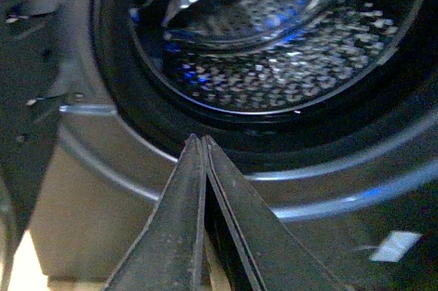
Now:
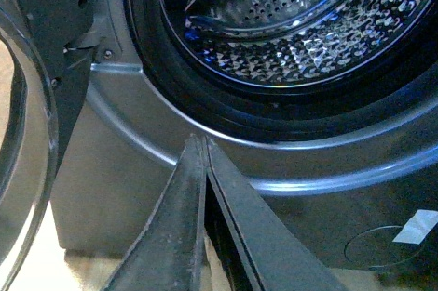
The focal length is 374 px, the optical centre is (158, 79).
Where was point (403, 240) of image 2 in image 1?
[380, 259]
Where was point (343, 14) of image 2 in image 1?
[323, 26]
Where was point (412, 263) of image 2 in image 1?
[390, 279]
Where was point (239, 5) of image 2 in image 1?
[218, 17]
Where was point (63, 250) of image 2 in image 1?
[46, 276]
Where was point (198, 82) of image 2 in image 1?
[174, 117]
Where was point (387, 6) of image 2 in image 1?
[366, 21]
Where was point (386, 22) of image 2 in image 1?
[365, 38]
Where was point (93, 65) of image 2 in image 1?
[65, 107]
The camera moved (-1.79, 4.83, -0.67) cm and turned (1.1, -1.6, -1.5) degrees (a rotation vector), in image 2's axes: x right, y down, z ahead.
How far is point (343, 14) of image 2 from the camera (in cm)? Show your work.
Match in image 1: (323, 26)
Lens distortion: small
With the camera's turn undone = (323, 26) rotated by (-1.1, 1.6, 1.5) degrees = (336, 37)
Shift in y = 37 - 14 = 23 px
Pixels from centre = 37 - 79 = -42 px
Depth = (focal length · move down - pixels from centre · move ahead) / shift = (374 · 4.83 - (-42) · (-0.67)) / 23 = (1806.42 - 28.14) / 23 = 1778.28 / 23 = 77.3 cm
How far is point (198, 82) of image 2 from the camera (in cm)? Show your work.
Match in image 1: (174, 117)
Lens distortion: small
With the camera's turn undone = (174, 117) rotated by (-1.1, 1.6, 1.5) degrees = (183, 125)
Shift in y = 125 - 82 = 43 px
Pixels from centre = 125 - 79 = 46 px
Depth = (focal length · move down - pixels from centre · move ahead) / shift = (374 · 4.83 - 46 · (-0.67)) / 43 = (1806.42 - (-30.82)) / 43 = 1837.24 / 43 = 42.7 cm
